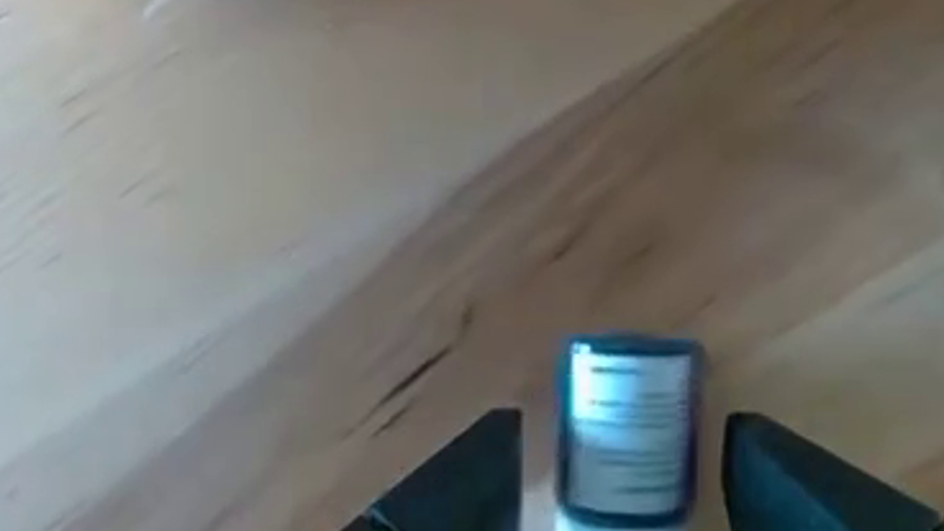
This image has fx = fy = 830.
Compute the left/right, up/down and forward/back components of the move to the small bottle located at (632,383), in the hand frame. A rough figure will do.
left: 0 centimeters, up: 1 centimeter and back: 0 centimeters
